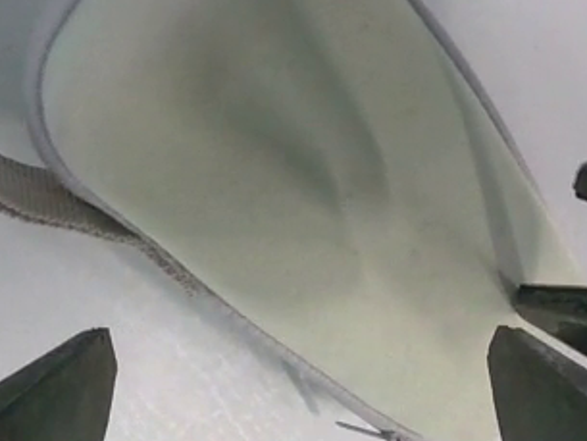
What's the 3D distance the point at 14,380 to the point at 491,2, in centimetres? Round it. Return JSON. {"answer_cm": 18}
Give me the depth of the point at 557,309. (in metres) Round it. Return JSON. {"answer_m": 0.17}
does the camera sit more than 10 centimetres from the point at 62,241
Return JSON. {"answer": true}
